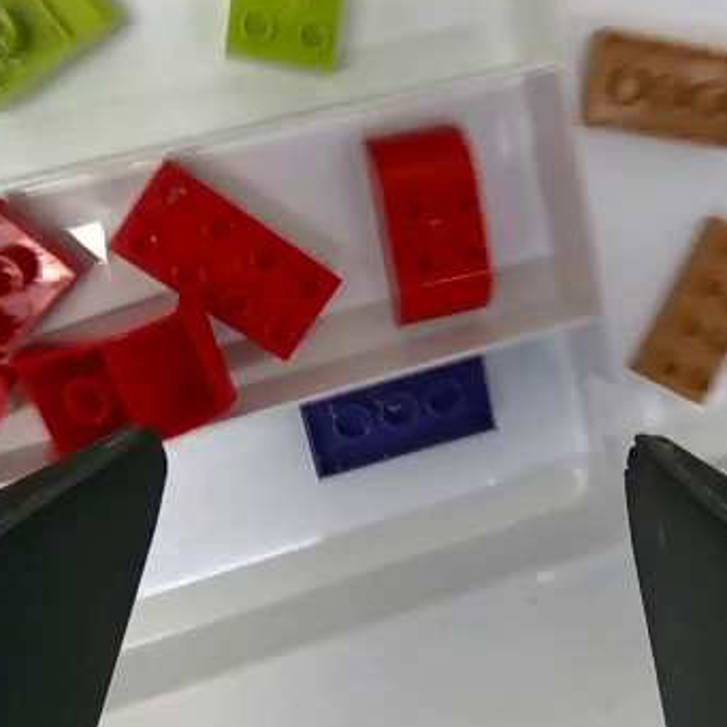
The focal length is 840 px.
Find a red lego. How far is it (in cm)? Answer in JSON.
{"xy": [184, 233], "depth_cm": 24.5}
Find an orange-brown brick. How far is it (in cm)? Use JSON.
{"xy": [704, 316], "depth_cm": 30.5}
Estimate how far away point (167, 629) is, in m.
0.293
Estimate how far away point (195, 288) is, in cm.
24.7
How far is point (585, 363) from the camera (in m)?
0.306
